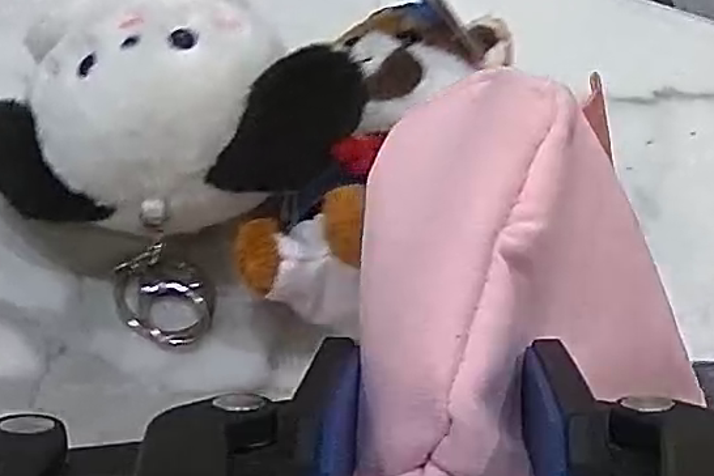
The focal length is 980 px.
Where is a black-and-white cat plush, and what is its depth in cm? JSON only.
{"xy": [156, 98], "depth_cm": 24.7}
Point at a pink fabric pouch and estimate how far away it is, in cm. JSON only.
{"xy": [505, 239], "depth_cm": 14.6}
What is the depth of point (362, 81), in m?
0.274
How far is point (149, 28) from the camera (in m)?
0.255
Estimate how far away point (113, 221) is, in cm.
26.0
